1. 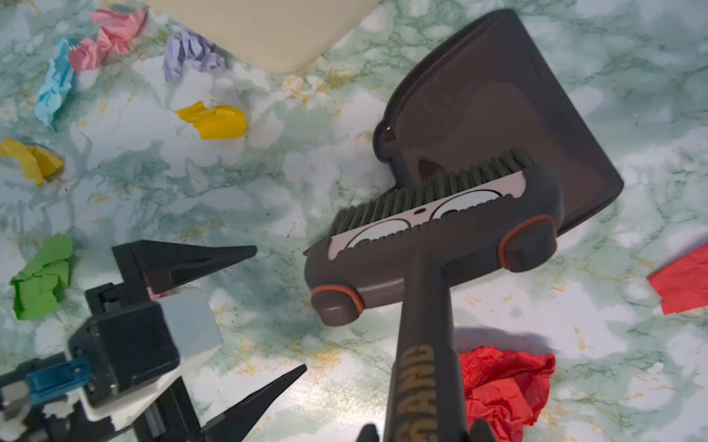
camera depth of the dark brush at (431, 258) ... 15.7 cm
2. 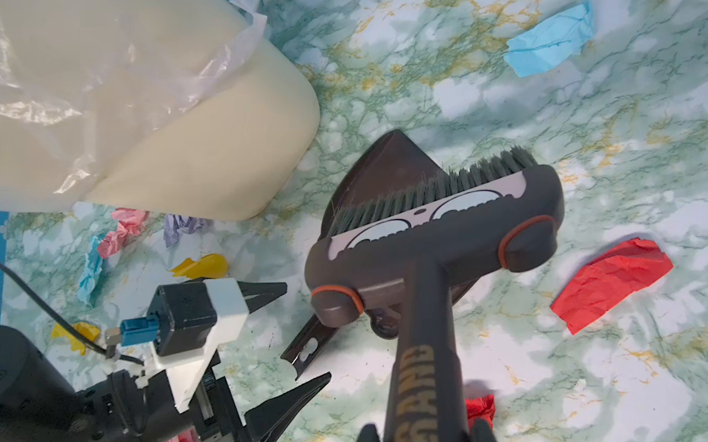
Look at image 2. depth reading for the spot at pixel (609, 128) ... 27.1 cm
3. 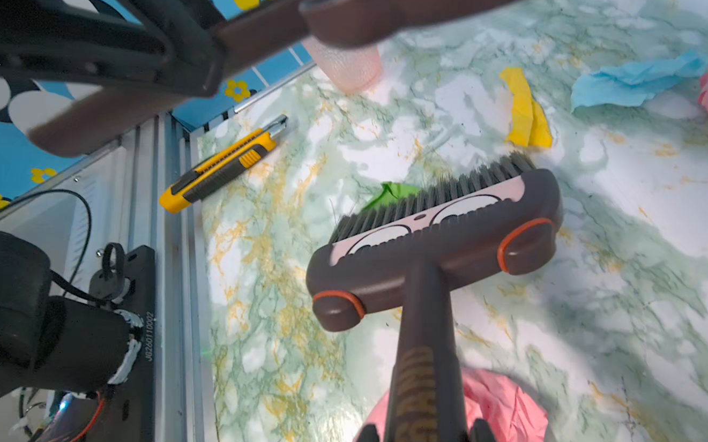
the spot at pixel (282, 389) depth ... 27.6 cm
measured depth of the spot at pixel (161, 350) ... 33.8 cm
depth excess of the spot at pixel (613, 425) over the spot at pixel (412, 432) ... 9.0 cm
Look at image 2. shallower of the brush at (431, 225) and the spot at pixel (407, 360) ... The spot at pixel (407, 360)
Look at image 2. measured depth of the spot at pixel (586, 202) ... 27.1 cm
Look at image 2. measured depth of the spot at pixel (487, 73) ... 33.3 cm
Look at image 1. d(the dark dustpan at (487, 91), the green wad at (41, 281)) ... 50.5 cm
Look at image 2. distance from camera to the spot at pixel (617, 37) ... 27.8 cm
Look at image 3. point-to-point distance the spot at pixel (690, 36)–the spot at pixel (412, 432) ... 36.3 cm
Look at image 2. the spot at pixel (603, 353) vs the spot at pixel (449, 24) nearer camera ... The spot at pixel (603, 353)
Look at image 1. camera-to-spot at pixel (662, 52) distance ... 22.7 cm
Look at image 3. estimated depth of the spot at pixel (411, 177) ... 31.3 cm
